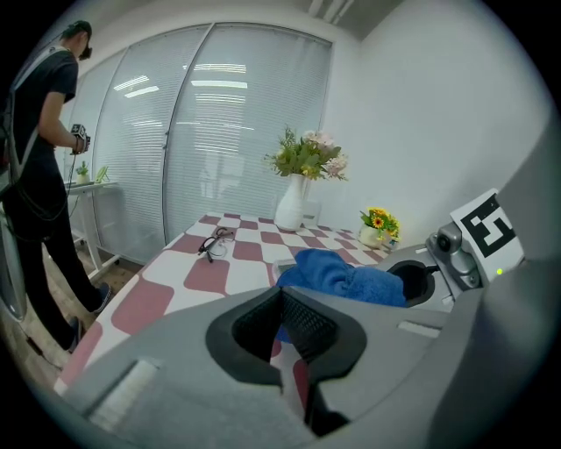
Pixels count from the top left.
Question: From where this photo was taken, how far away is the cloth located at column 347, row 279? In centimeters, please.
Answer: 10.9

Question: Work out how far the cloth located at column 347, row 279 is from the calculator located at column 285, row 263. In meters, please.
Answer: 0.125

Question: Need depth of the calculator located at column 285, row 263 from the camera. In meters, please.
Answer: 0.220

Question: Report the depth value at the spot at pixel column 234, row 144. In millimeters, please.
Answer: 802

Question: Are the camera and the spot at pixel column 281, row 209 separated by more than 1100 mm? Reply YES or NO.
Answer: NO.

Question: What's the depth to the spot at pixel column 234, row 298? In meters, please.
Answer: 0.082

